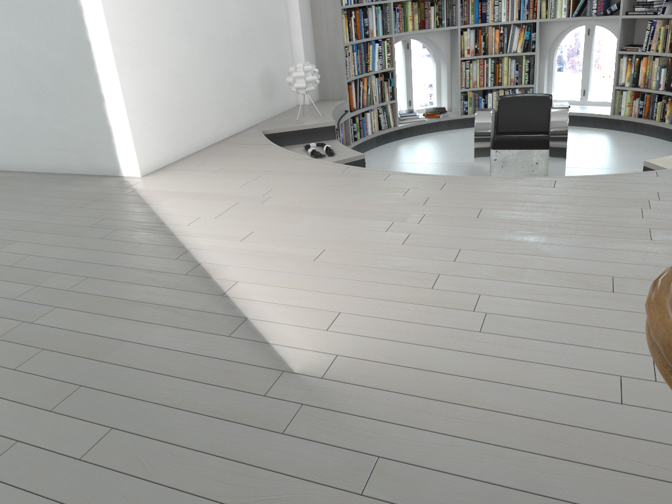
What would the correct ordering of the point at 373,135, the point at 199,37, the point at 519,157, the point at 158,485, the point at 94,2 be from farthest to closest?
the point at 373,135 → the point at 519,157 → the point at 199,37 → the point at 94,2 → the point at 158,485

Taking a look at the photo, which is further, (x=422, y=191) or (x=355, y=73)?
(x=355, y=73)

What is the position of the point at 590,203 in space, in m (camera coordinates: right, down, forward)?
(1.32, -0.16, 3.00)

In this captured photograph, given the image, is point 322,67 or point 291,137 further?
point 322,67

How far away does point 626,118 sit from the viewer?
22.1 feet

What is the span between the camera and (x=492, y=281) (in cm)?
234

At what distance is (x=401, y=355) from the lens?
1.93 metres

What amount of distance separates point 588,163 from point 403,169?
185 cm

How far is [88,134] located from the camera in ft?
14.1

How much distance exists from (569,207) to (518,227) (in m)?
0.38

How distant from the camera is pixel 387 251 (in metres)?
2.68

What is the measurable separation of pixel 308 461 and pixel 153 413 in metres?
0.54

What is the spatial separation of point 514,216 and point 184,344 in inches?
68.7

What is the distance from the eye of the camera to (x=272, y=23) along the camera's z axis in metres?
5.78

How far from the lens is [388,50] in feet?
22.7

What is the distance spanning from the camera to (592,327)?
1.97 metres

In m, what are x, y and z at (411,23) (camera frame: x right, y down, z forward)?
(0.91, -2.55, 7.05)

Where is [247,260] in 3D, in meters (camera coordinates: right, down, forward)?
(-0.42, 0.12, 2.73)

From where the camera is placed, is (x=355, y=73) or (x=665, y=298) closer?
(x=665, y=298)

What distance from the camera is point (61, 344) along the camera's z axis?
2183 mm

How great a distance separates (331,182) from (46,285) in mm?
1769

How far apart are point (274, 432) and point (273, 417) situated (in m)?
0.06

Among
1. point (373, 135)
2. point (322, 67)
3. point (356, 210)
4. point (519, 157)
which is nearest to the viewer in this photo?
point (356, 210)
